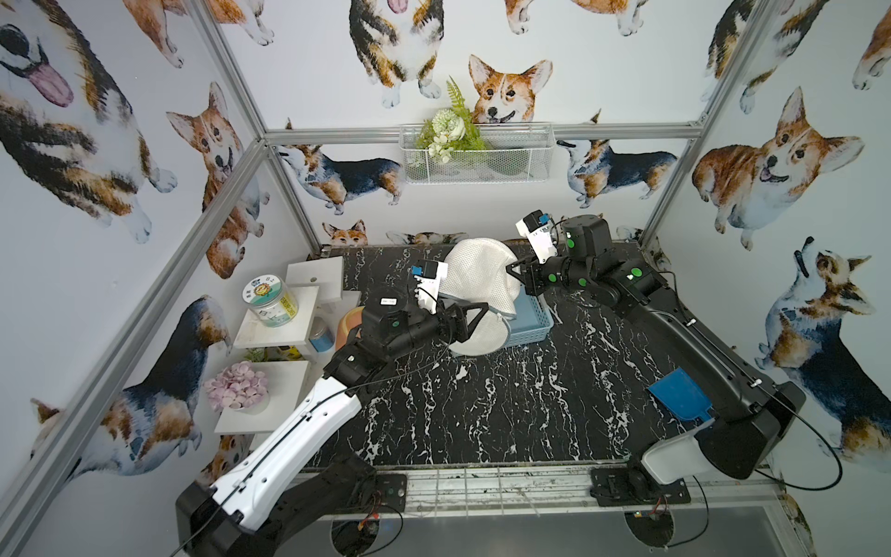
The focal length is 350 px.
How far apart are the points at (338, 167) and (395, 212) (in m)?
0.224
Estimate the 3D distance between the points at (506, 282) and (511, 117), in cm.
48.9
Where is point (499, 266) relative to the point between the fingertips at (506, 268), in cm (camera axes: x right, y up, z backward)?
-1.8, 0.3, 1.4
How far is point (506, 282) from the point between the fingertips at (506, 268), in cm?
3.2
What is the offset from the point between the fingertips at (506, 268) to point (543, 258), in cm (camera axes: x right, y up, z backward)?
5.5, 1.6, 9.4
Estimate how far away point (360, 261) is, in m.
1.203
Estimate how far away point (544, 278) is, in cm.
63.0
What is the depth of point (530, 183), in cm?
92.8
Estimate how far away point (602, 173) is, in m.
1.077
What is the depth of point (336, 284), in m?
0.938
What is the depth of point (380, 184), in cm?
108.7
